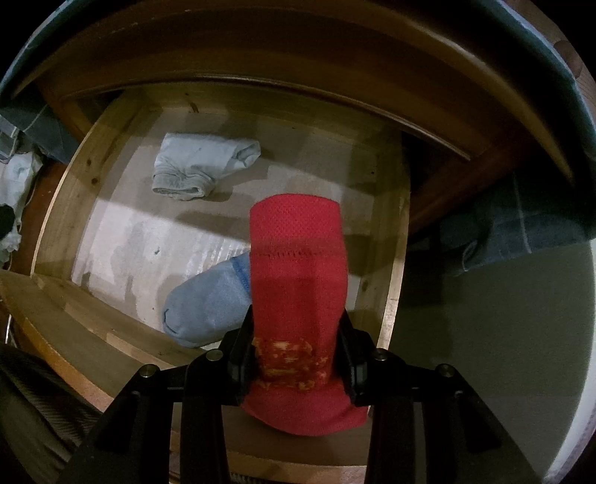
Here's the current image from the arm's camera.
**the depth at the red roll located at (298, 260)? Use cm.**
8.8 centimetres, roughly.

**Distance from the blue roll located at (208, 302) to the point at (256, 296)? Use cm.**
It's about 8.8 centimetres.

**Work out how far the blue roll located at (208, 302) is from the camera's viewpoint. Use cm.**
Roughly 16.1 centimetres from the viewpoint.

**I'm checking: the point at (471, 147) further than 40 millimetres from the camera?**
yep

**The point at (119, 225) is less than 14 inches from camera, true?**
yep

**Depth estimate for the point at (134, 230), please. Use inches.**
It's roughly 8.2 inches from the lens.

